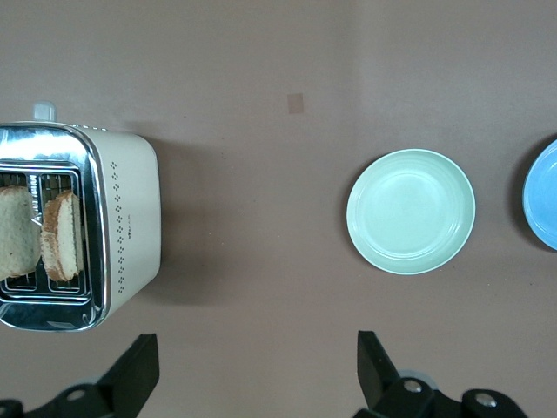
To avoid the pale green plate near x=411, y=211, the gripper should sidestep left.
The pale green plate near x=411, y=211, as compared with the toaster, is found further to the right in the image.
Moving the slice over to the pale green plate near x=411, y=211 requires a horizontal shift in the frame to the right.
